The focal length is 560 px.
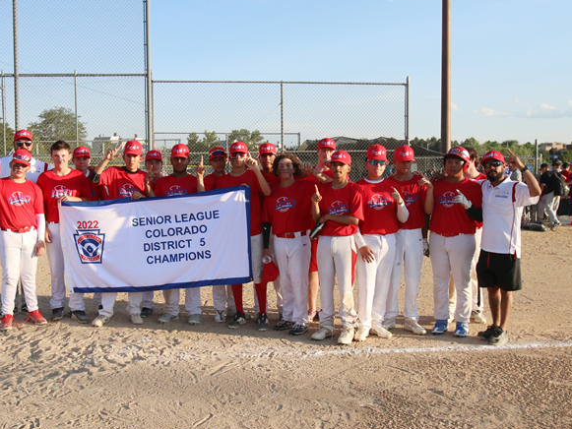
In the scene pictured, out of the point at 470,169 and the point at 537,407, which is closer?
the point at 537,407

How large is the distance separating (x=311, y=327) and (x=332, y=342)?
2.14ft

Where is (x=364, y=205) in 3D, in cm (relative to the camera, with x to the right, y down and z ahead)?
(80, -9, 580)

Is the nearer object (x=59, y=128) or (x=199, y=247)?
(x=199, y=247)

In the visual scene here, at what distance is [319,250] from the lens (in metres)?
5.78

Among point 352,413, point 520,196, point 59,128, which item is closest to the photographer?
point 352,413

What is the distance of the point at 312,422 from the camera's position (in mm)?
3886

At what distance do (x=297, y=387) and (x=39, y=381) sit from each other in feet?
7.08

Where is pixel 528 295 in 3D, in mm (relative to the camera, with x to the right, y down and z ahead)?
(3288, 1110, 7952)

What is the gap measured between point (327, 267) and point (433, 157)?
9652 mm

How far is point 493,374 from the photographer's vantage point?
16.0 ft

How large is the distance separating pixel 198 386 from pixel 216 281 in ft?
6.29

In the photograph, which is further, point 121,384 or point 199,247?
point 199,247

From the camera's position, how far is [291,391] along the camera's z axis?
4.44 m

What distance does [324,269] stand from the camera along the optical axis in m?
5.78

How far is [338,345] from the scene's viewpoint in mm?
5623

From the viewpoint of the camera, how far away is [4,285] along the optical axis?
594 cm

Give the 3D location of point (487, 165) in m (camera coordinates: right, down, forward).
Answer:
(2.00, -0.48, 5.77)

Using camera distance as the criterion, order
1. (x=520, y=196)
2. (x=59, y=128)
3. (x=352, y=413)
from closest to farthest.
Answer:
(x=352, y=413) < (x=520, y=196) < (x=59, y=128)

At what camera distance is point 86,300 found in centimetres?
750

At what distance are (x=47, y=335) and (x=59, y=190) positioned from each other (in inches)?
66.4

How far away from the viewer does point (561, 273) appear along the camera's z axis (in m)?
9.59

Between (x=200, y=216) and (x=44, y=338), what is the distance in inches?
83.5
